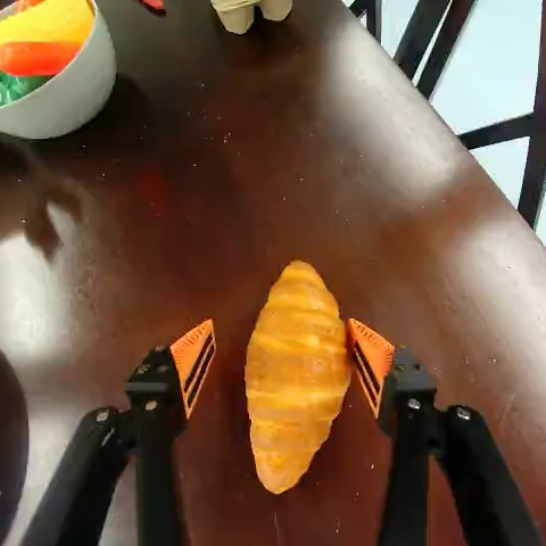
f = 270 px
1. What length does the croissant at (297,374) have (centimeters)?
13.9cm
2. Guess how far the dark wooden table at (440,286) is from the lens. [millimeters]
202mm
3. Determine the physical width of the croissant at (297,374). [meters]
0.065m
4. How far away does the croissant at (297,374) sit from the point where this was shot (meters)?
0.156m
